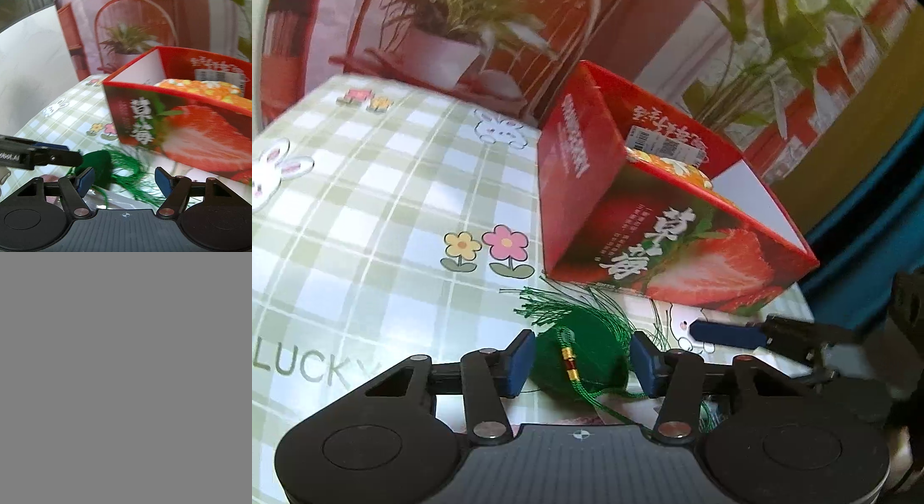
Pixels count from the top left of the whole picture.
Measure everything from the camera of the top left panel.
Depth to the open box at (199, 135), please. (in cm)
=> 16.7 cm
Say whether the long green tassel at (129, 170) sits closer to the lens than the tablecloth at (69, 116) does. (yes/no)
=> yes
Find which of pixel (1, 122) and pixel (213, 54) lies farther from the camera.
=> pixel (1, 122)
Report the depth value at pixel (110, 185). (in cm)
=> 22.1 cm
Is pixel (76, 63) farther from the camera than pixel (153, 133), or is it the other way around?
=> pixel (76, 63)
Let me know the depth of pixel (200, 216). (in cm)
=> 4.6 cm
